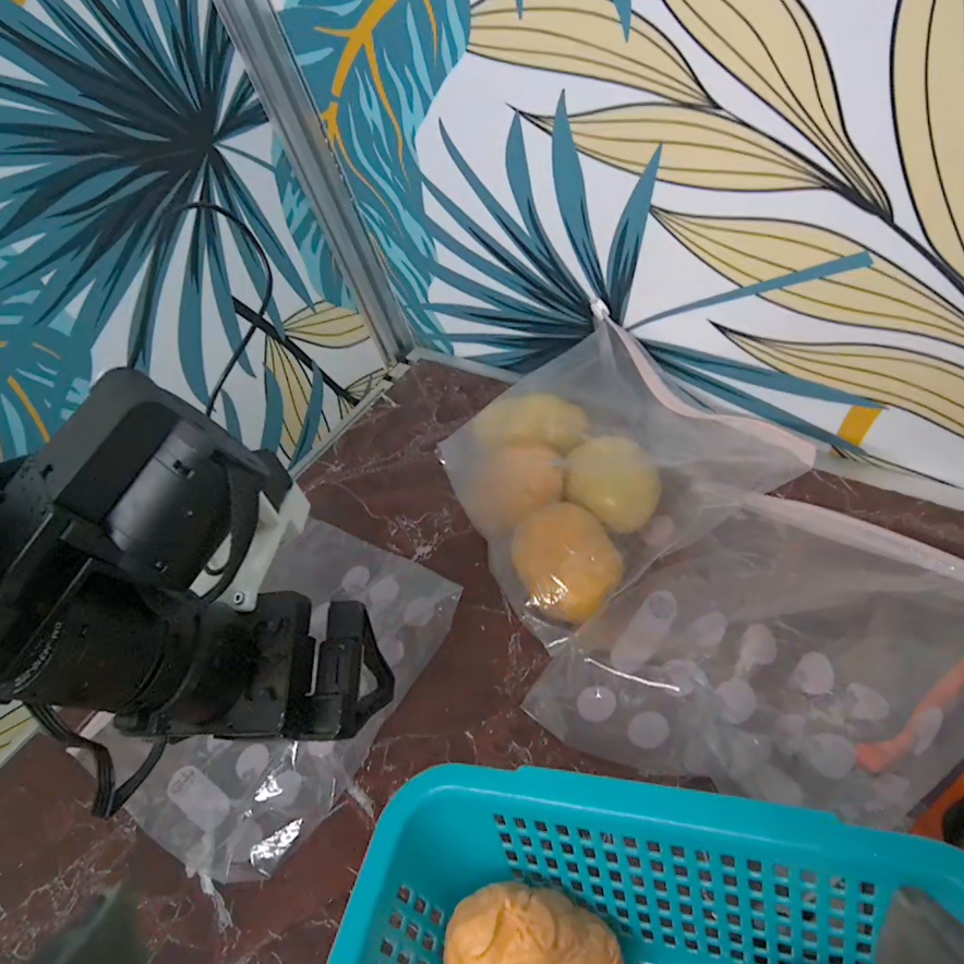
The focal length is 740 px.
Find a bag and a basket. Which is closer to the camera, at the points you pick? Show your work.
Bag: pixel (592, 472), depth: about 54.2 cm
Basket: pixel (737, 890), depth: about 32.0 cm
Depths: 32.0 < 54.2
Closer to the camera: basket
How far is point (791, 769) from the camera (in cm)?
40.7
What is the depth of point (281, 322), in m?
0.775
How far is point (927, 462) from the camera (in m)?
0.531
